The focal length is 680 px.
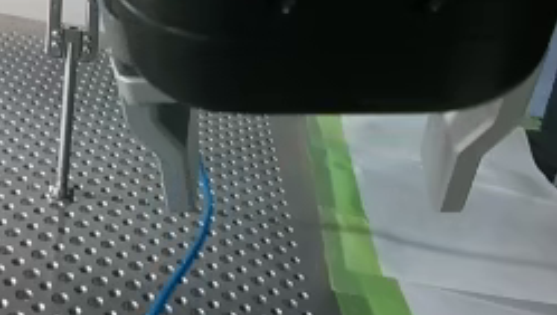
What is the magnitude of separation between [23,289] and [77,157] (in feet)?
0.578

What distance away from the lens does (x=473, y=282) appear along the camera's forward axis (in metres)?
0.515

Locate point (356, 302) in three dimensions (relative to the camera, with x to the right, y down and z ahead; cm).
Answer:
(5.2, 9.7, 45.2)

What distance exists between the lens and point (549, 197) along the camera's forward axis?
29.30 inches

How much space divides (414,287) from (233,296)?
13.9 cm

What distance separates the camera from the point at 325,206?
56.3 cm

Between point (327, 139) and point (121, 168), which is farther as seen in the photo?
point (327, 139)

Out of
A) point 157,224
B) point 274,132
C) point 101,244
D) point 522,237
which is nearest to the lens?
point 101,244

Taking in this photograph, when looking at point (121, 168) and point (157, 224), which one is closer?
point (157, 224)

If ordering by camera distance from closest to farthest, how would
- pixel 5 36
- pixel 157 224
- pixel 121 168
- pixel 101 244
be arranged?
pixel 101 244 → pixel 157 224 → pixel 121 168 → pixel 5 36

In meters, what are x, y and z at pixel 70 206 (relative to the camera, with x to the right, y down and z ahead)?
(-0.148, 0.035, 0.478)

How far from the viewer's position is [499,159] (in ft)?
2.624

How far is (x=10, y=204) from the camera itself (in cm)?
46.4

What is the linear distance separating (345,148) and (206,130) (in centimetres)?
14.3

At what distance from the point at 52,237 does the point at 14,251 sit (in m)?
0.028

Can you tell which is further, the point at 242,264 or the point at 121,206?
the point at 121,206

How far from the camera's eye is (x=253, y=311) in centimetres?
41.8

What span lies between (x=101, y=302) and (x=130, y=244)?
0.062 meters

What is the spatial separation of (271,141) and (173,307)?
28.2cm

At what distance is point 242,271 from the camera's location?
45.8 centimetres

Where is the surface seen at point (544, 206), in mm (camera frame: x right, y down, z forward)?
(276, 51, 713)

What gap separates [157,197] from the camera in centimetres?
51.7

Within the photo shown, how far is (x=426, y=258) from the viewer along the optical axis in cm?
53.2
